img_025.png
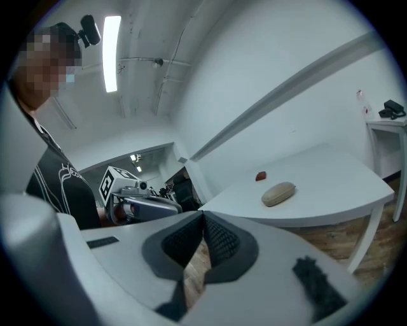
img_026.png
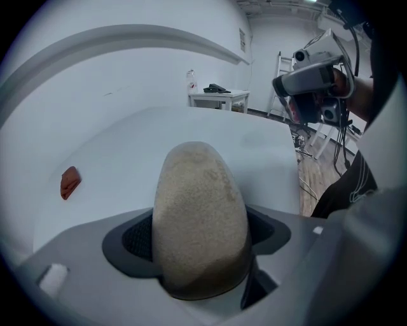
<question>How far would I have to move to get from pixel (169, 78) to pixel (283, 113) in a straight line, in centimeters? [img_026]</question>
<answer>I'd say 300 centimetres.</answer>
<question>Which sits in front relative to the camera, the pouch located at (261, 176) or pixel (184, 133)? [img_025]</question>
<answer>The pouch located at (261, 176).</answer>
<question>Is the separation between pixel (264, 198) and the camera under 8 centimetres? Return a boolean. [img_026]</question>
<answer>false</answer>
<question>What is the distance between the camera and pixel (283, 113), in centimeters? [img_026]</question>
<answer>It's roughly 211 centimetres from the lens.</answer>
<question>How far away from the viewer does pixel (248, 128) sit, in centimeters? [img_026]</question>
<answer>It's about 27 centimetres away.</answer>
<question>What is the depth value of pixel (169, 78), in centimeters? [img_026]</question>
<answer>It's about 72 centimetres away.</answer>
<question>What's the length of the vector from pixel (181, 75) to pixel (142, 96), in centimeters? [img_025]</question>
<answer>About 104 centimetres apart.</answer>
